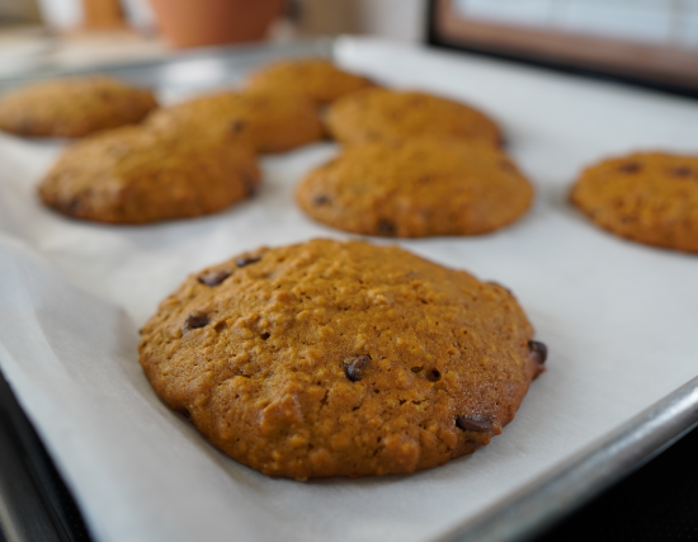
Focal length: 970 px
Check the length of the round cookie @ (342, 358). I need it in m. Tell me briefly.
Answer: 0.078 m or so.
